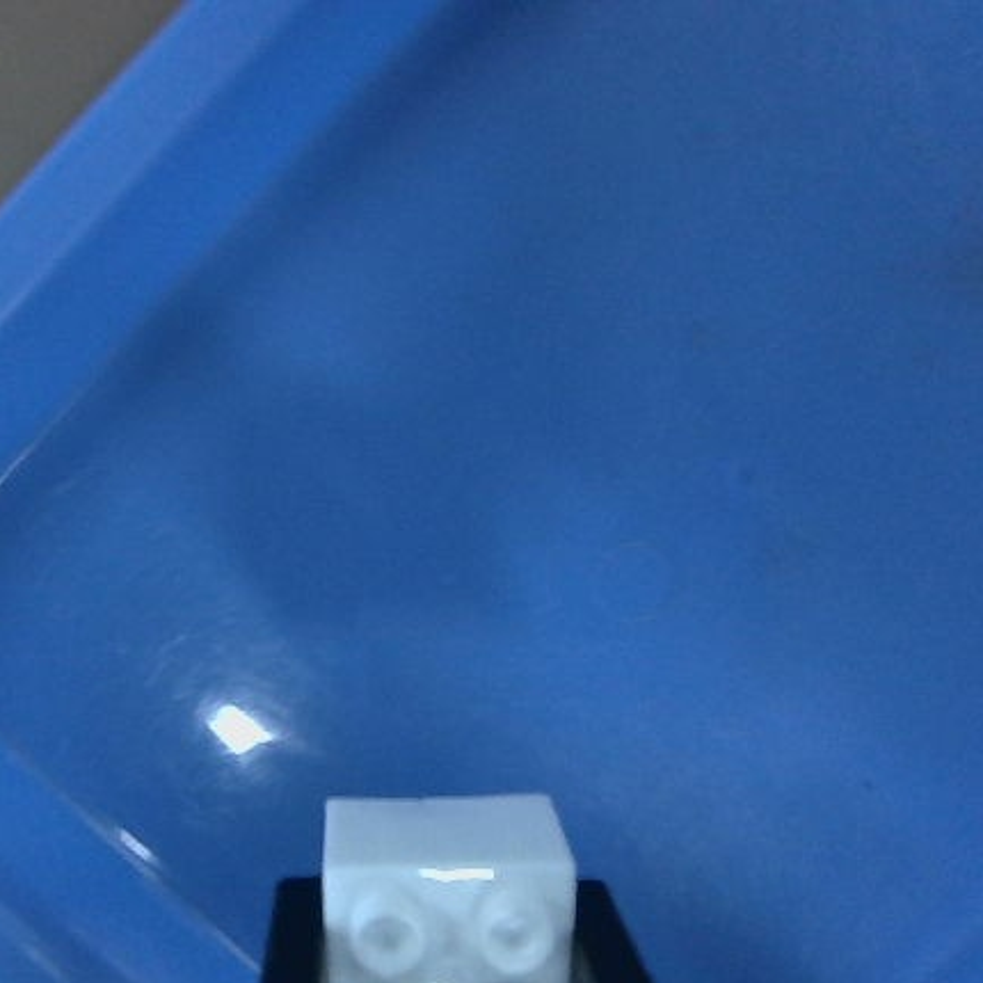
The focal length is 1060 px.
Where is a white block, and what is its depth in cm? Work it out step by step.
Location: (451, 890)
Opposite edges: (328, 939), (570, 939)
Apparent size = 570 - 328 = 242 px
Actual size: about 3.2 cm
Distance from the camera = focal length * actual size / apparent size = 1060 * 3.2 / 242 = 14.0 cm
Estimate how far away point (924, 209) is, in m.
0.204
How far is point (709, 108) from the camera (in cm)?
20.2
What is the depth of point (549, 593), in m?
0.216
